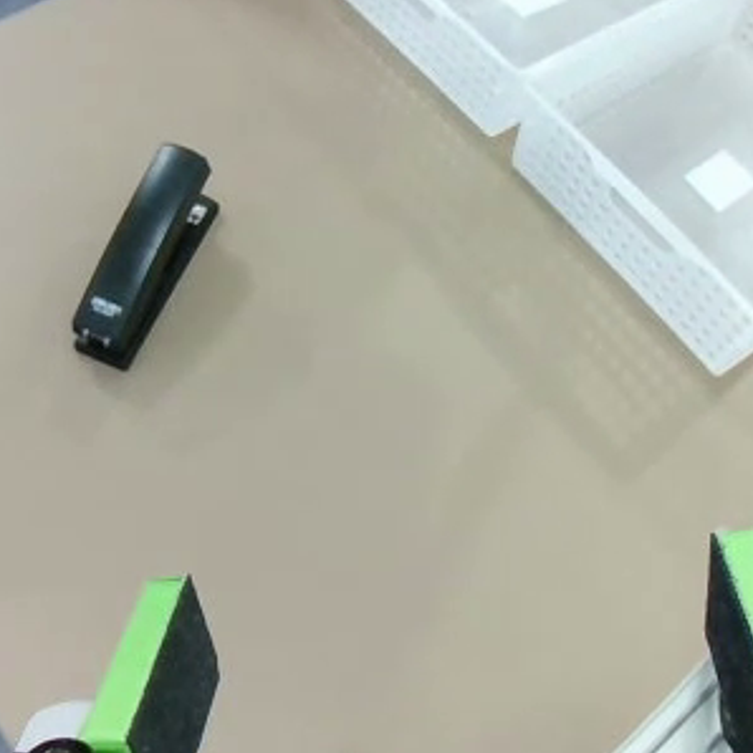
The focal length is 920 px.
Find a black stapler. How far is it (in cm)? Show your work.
Position in the image: (165, 221)
Edge pixels: (91, 355), (201, 158)
Span in the image = √((201 - 91)² + (355 - 158)²) = 226 px
Actual span ≈ 11.9 cm
Distance from the camera = focal length · actual span / span in the image = 920 · 11.9 / 226 = 48.4 cm
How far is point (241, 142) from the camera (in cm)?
56.6
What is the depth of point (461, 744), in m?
0.411
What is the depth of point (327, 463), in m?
0.472
